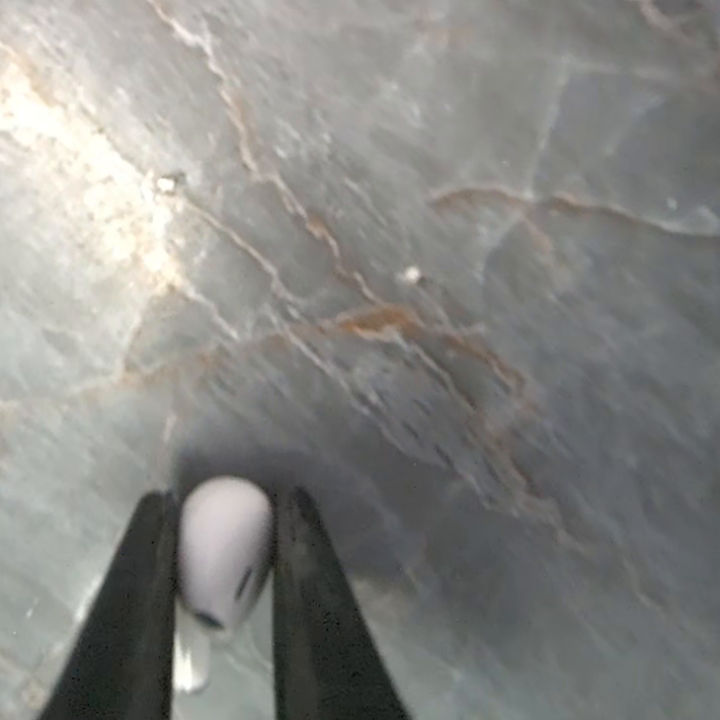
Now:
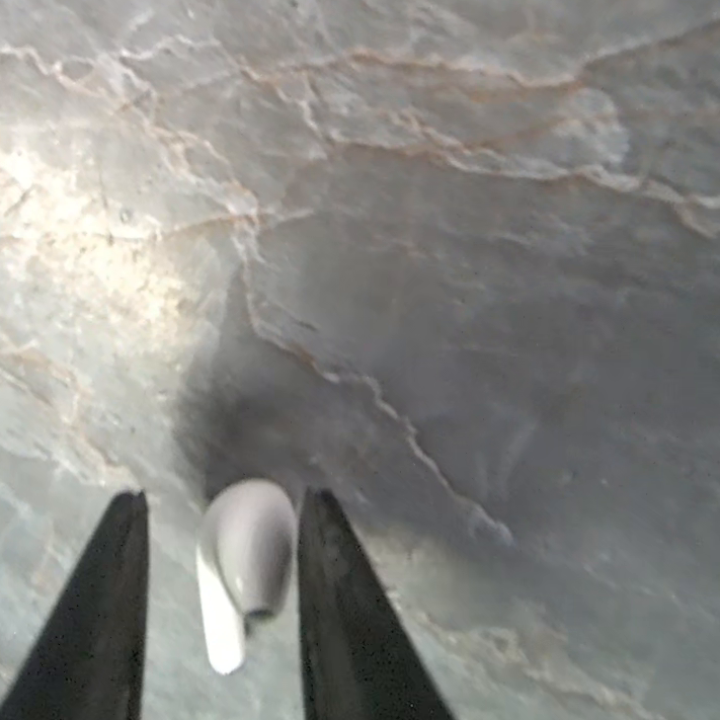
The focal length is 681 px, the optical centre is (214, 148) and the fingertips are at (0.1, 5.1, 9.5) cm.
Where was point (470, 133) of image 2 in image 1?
out of view
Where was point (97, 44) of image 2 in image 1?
out of view
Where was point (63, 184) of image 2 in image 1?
[597, 144]
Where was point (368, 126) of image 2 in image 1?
out of view
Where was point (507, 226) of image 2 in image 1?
out of view
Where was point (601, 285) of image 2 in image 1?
out of view
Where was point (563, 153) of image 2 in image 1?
out of view
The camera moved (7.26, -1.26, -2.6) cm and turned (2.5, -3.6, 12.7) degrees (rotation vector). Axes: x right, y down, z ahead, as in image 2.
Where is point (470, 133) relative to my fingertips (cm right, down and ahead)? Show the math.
In image 1: out of view, so can't triangulate
Depth by eye ≈ 9.0 cm
Right of the camera = (x − centre x) × depth ÷ focal length = (470 − 214) × 9.0 ÷ 681 = 3.4 cm
Down from the camera = (y − centre y) × depth ÷ focal length = (133 − 148) × 9.0 ÷ 681 = -0.2 cm
From the fingertips = (right, down, depth) − fingertips = (3.4, -0.2, 9.0) − (0.1, 5.1, 9.5) = (3.3, -5.3, -0.5) cm
Would closing now pinch that exact spot? no
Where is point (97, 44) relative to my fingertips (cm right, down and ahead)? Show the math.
In image 1: out of view, so can't triangulate
Depth by eye ≈ 9.9 cm
Right of the camera = (x − centre x) × depth ÷ focal length = (97 − 214) × 9.9 ÷ 681 = -1.7 cm
Down from the camera = (y − centre y) × depth ÷ focal length = (44 − 148) × 9.9 ÷ 681 = -1.5 cm
From the fingertips = (right, down, depth) − fingertips = (-1.7, -1.5, 9.9) − (0.1, 5.1, 9.5) = (-1.8, -6.6, 0.4) cm
Would closing now pinch that exact spot? no
